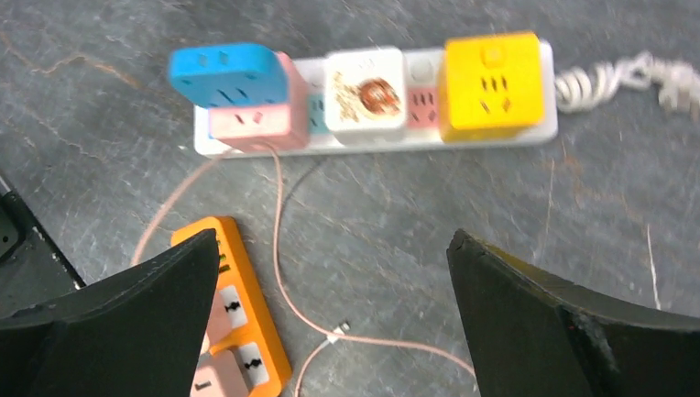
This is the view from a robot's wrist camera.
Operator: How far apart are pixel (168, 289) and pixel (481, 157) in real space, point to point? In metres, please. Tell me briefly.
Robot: Pixel (168, 289) and pixel (481, 157) sit about 0.296 metres from each other.
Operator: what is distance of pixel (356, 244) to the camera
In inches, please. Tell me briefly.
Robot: From the viewpoint of this photo, pixel (356, 244) is 13.8 inches away.
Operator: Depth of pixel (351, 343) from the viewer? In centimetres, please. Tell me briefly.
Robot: From the lens, pixel (351, 343) is about 34.5 centimetres away.
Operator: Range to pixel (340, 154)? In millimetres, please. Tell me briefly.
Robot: The depth of pixel (340, 154) is 356 millimetres.
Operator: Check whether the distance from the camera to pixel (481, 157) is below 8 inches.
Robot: nope
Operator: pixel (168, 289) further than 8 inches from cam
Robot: nope
